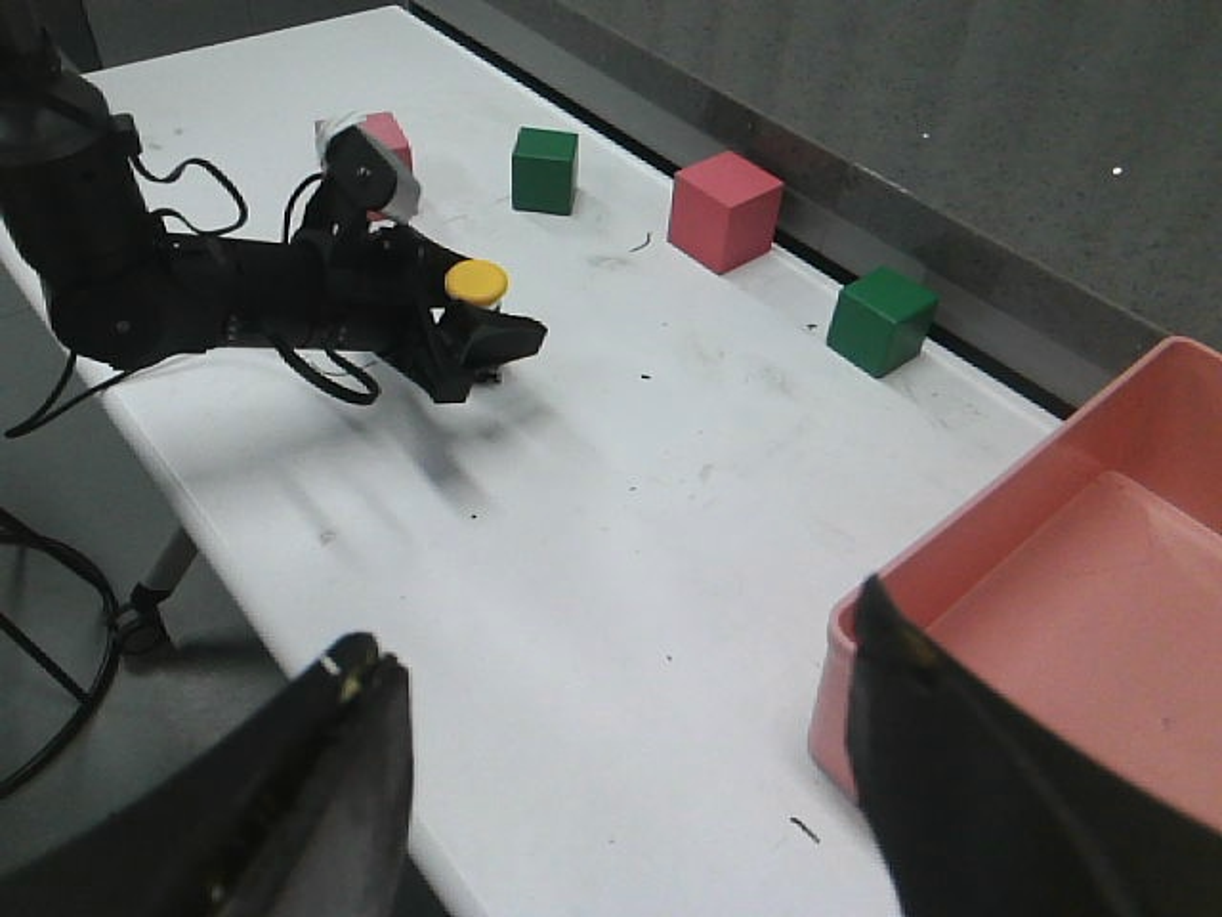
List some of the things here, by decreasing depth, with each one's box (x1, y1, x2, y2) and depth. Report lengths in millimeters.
green cube: [512, 128, 579, 216], 738 mm
red cube: [361, 111, 414, 170], 730 mm
red cube: [668, 151, 783, 273], 685 mm
green cube: [827, 267, 938, 378], 616 mm
pink plastic bin: [810, 338, 1222, 831], 518 mm

